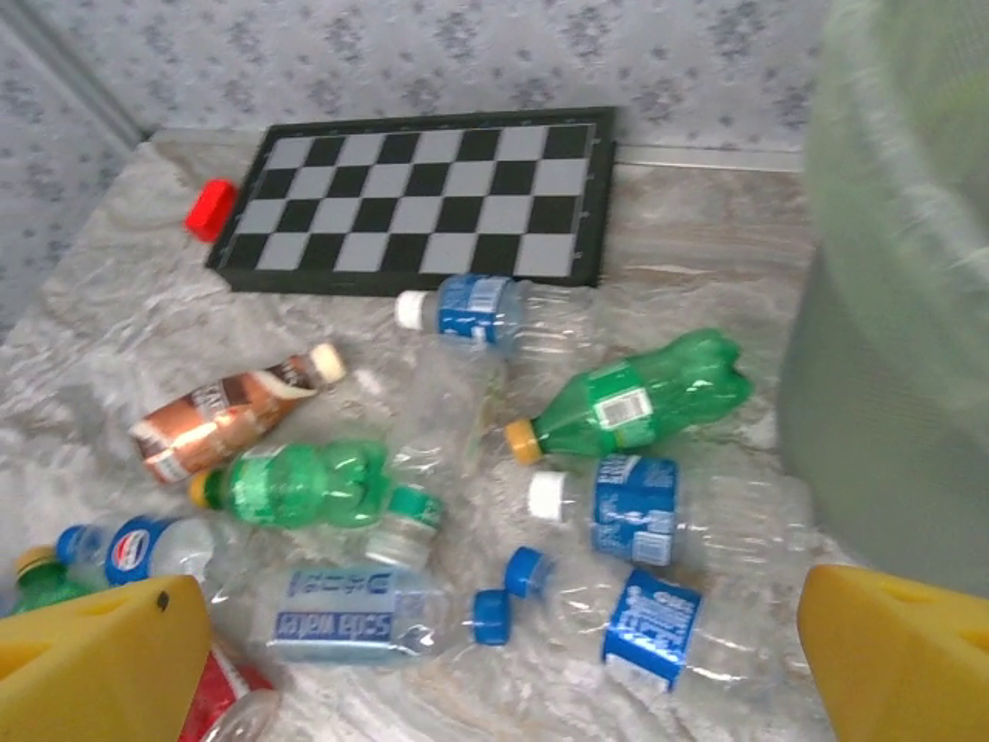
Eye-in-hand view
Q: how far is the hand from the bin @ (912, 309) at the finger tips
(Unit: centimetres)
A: About 14.1 centimetres.
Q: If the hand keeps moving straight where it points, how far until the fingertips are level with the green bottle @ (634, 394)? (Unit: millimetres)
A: 266 millimetres ahead.
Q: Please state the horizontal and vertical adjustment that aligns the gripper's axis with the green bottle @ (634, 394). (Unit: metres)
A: Shift 0.086 metres to the right and 0.102 metres down.
